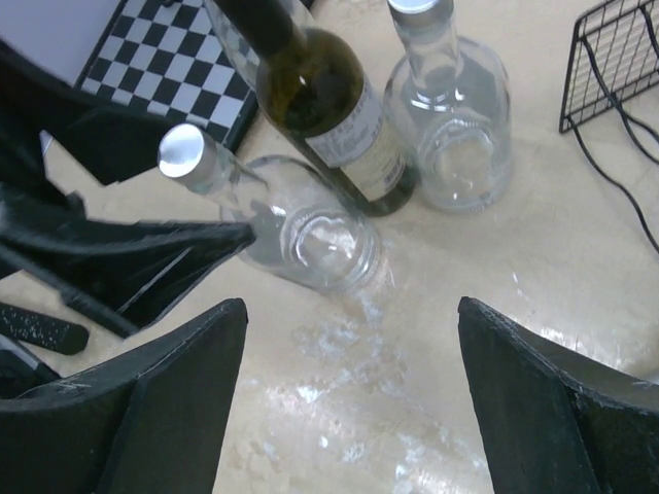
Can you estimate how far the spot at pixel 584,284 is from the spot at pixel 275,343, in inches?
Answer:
11.9in.
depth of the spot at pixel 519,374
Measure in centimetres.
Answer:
9.4cm.
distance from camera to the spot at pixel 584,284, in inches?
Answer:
14.7in.
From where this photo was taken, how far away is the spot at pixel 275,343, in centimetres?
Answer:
47.1cm.
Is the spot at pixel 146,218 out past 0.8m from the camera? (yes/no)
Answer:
No.
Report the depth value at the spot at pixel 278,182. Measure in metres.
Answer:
0.321m.
